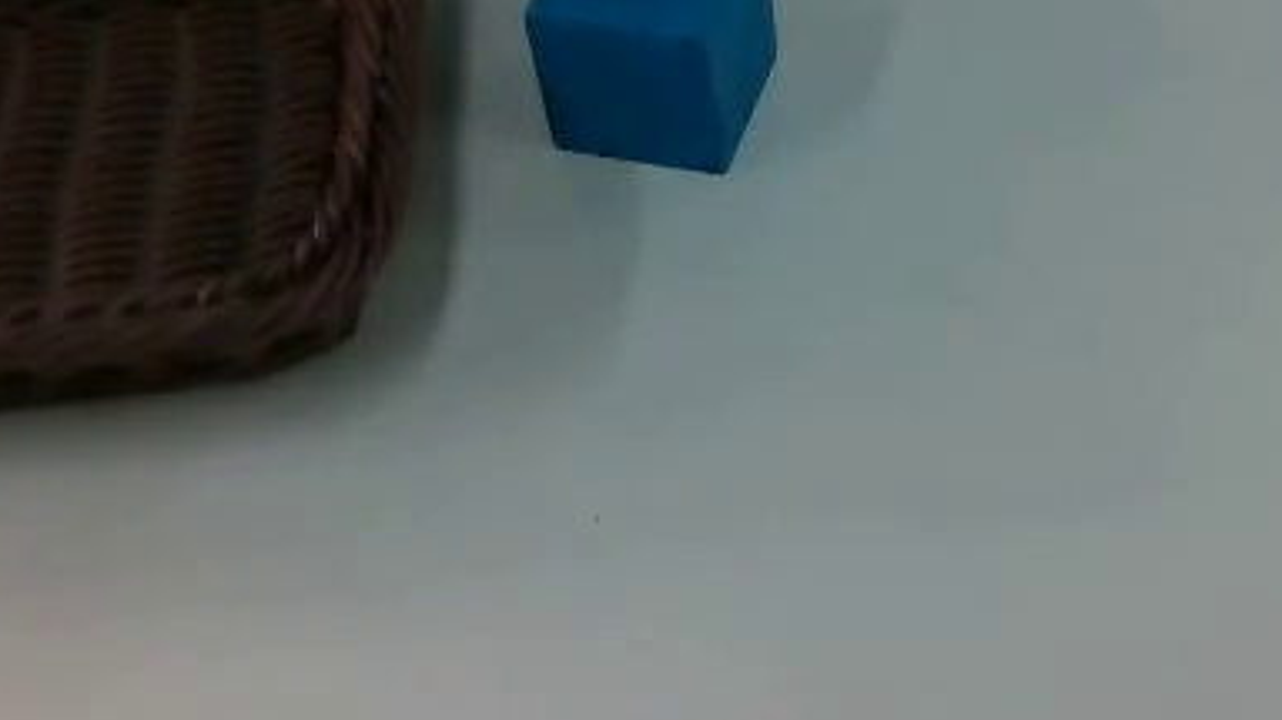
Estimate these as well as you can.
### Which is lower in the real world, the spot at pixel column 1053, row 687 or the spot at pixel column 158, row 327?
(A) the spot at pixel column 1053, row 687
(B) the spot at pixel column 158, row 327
A

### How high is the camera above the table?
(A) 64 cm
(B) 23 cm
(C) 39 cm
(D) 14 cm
C

